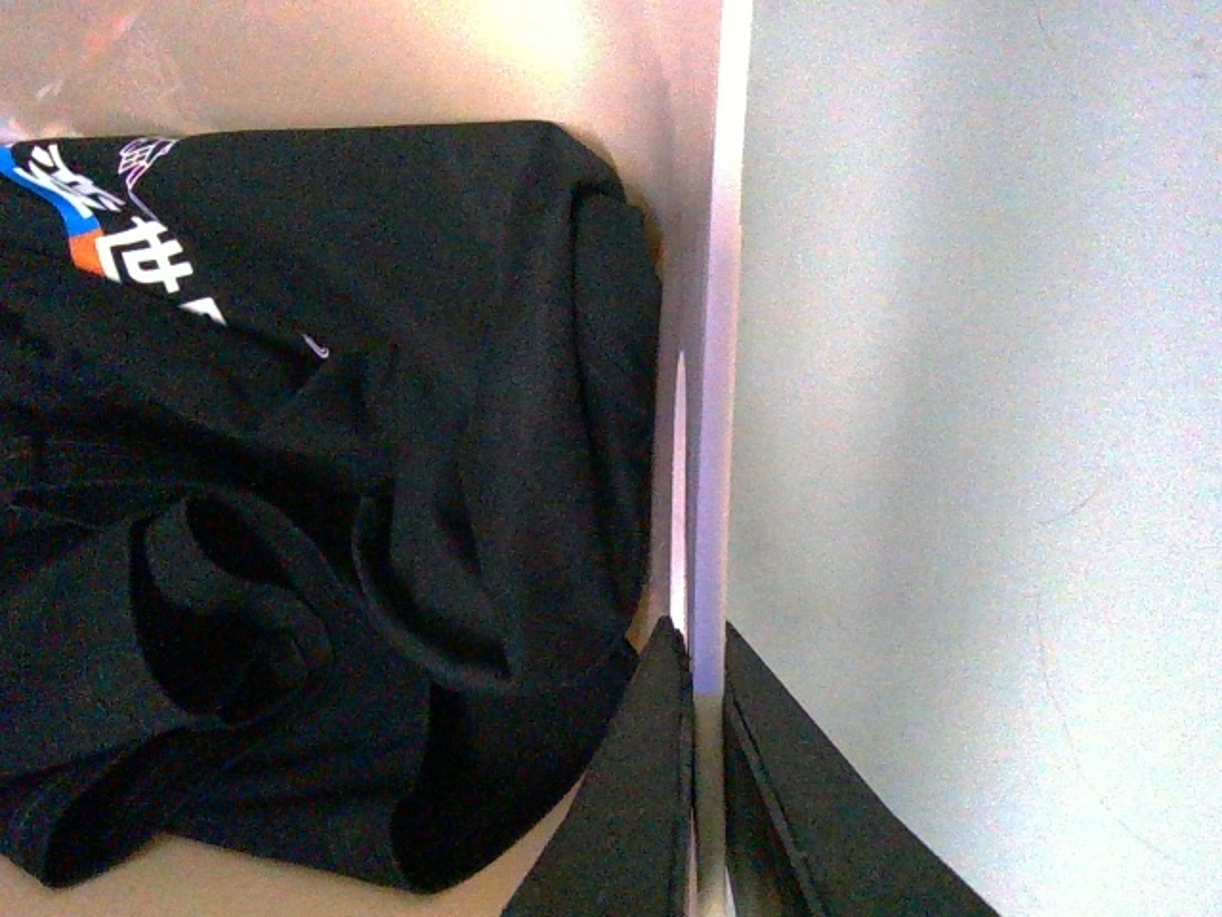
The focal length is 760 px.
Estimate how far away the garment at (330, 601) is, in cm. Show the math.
Real span ≈ 23.6 cm
Edge pixels: (330, 130), (330, 868)
Span in pixels = 868 - 130 = 738 px
Distance from the camera = focal length × real span / span in pixels = 760 × 23.6 / 738 = 24.3 cm
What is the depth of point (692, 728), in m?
0.079
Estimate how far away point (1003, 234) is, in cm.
30.6
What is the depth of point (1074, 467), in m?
0.301
